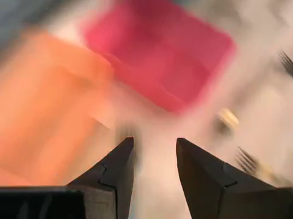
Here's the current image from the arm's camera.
if the hand moves 200 mm straight ahead, does it still fall short of the orange bin at pixel (x=20, y=109)
True or false?
False
How far across, left or right, is the orange bin at pixel (x=20, y=109) from the jaws (millimeters)?
Left: 171 mm
